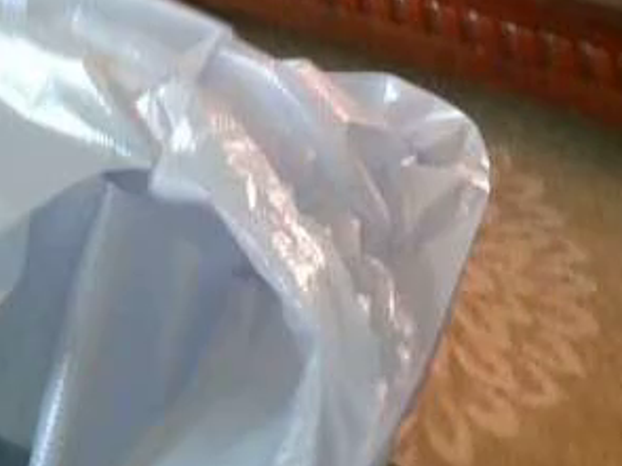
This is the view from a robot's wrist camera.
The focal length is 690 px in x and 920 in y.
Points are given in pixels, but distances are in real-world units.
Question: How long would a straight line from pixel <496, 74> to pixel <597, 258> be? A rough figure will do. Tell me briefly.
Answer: Best guess: 18 cm.

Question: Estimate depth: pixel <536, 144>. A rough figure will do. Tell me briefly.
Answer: Looks like 82 cm.

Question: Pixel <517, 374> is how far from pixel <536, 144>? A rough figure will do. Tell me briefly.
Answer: roughly 32 cm

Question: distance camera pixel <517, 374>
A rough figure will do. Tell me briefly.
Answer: Maybe 57 cm.

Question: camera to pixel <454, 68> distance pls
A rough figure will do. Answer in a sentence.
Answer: Pixel <454, 68> sits about 74 cm away.

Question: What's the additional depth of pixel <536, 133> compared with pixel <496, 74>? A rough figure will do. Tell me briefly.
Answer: By about 11 cm.

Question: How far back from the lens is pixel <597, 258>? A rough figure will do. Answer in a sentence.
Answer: It's 68 cm away.

